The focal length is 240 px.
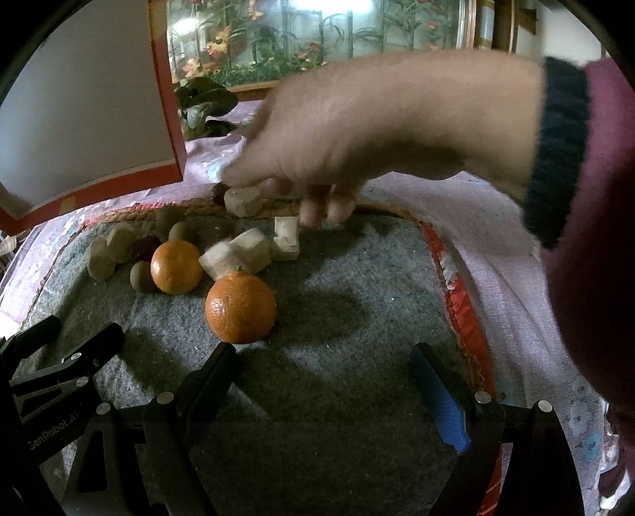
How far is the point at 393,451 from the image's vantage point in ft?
0.279

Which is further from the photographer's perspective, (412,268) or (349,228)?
(349,228)

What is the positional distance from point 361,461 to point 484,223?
0.210m

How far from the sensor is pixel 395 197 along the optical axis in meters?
0.200

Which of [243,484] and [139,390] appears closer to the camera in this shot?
[243,484]

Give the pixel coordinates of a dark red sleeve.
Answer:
(595,199)

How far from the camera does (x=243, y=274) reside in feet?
0.356

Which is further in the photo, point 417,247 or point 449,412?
point 417,247

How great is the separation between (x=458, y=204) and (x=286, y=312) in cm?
18.8

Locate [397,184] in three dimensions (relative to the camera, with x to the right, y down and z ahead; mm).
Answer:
(74, -94, 215)

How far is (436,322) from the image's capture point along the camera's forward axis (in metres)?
0.122

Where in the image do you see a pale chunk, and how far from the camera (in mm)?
[243, 200], 160 mm

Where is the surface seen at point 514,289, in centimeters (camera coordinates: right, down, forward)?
(14.5, 0.5, 14.0)

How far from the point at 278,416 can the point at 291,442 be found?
1.4 cm

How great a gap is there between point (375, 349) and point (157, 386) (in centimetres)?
11.7

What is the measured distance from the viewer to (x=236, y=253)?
125 mm

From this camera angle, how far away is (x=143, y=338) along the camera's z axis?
0.117 meters

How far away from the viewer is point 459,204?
0.198m

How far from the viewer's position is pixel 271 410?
0.099 meters
